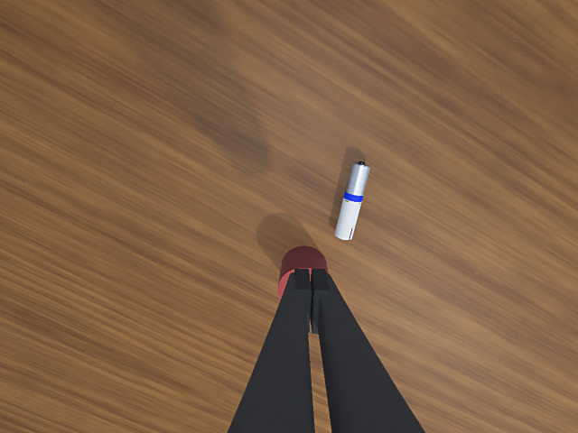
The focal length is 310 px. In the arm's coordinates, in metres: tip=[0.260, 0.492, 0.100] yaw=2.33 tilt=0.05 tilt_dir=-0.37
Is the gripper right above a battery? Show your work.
Battery: at (352, 199)
Spot straight below the gripper: (307, 236)
Gap right in the picture ≈ 0.024 m
Gap up in the picture ≈ 0.028 m
Picture right, in the arm's axes = (cos(yaw), sin(yaw)) = (cos(2.33), sin(2.33)) = (-0.688, 0.725)
Picture up, in the arm's axes = (-sin(yaw), cos(yaw)) = (-0.725, -0.688)
Move = gap right · picture right + gap up · picture up = 0.024 · (-0.688, 0.725) + 0.028 · (-0.725, -0.688) = (-0.037, -0.002) m
Goal = tip + move = (0.260, 0.492) + (-0.037, -0.002) = (0.223, 0.490) m
Length of the move = √((-0.037)² + (-0.002)²) = 0.037 m
Lined up (within 0.02 m)? 0.037 ≥ 0.02, so no
